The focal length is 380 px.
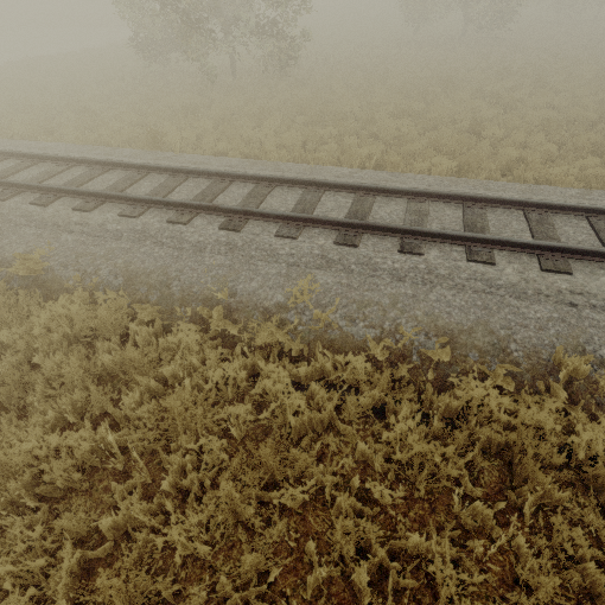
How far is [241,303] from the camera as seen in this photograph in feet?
18.9

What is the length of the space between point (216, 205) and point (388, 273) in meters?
3.51

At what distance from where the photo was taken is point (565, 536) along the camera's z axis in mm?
3353

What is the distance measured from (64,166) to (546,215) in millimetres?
10840

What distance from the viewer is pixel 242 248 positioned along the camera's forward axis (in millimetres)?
6580

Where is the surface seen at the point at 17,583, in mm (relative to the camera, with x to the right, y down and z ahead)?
(-2336, 2298, 3286)

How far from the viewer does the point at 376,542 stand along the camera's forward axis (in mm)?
3558

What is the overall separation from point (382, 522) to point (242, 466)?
1.51 meters

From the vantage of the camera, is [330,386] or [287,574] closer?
[287,574]

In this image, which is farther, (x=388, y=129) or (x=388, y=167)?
(x=388, y=129)

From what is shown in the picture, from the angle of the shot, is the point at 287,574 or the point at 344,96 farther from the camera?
the point at 344,96

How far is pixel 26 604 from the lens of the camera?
3184mm

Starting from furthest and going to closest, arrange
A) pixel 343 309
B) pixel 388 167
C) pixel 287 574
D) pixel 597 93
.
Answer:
pixel 597 93 > pixel 388 167 > pixel 343 309 > pixel 287 574

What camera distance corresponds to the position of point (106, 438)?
14.6 ft

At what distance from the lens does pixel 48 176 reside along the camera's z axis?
9043mm

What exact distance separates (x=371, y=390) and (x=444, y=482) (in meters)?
1.19

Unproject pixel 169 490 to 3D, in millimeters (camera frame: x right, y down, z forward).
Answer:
(-1356, 1915, 4002)

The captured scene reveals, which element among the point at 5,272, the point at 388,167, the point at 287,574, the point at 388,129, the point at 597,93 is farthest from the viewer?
the point at 597,93

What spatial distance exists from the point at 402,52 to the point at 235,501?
25949 mm

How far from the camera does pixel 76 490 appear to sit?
4254mm

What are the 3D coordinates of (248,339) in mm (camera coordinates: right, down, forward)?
(-774, 533, 5584)

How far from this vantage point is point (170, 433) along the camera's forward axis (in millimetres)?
4405
